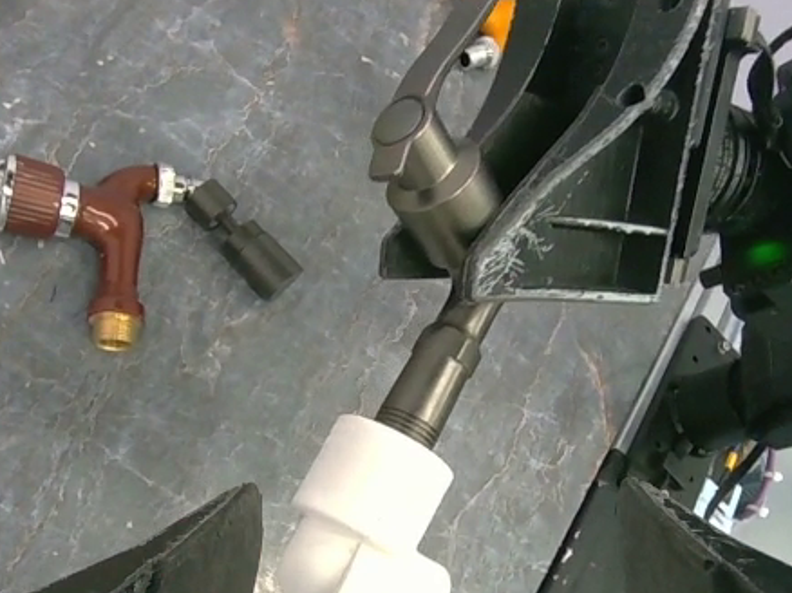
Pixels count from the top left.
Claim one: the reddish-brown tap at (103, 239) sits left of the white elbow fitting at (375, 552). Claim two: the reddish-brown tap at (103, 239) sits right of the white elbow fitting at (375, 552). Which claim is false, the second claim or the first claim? the second claim
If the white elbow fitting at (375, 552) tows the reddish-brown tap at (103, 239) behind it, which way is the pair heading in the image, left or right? right
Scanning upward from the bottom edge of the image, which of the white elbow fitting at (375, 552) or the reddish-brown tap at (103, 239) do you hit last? the reddish-brown tap
